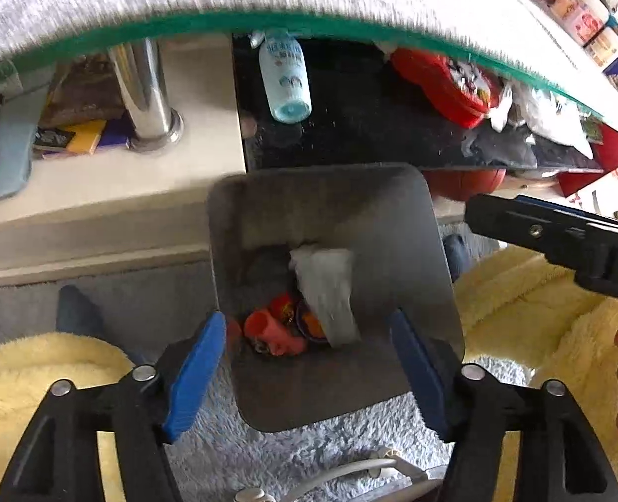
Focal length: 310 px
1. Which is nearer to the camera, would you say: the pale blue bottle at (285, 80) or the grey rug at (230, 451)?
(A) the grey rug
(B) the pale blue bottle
(B) the pale blue bottle
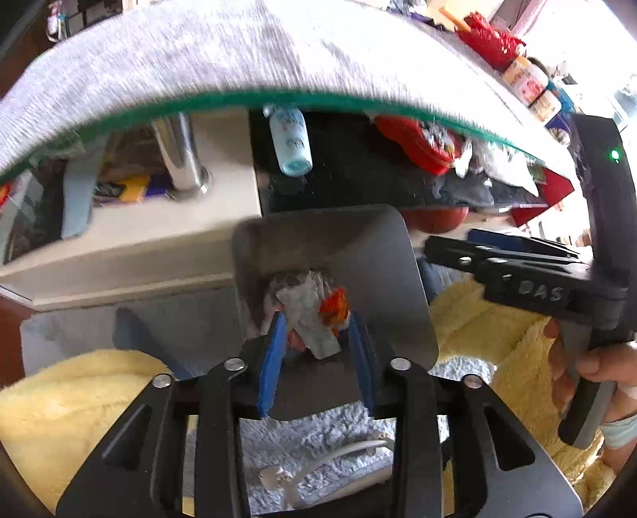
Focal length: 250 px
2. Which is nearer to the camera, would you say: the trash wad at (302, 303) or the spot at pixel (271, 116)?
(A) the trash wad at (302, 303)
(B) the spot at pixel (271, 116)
(A) the trash wad at (302, 303)
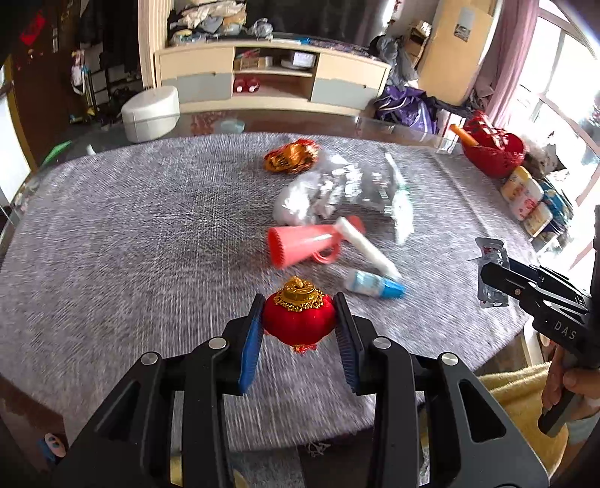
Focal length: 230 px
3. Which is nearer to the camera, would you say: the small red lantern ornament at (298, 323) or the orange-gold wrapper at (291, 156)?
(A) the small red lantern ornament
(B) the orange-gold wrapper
(A) the small red lantern ornament
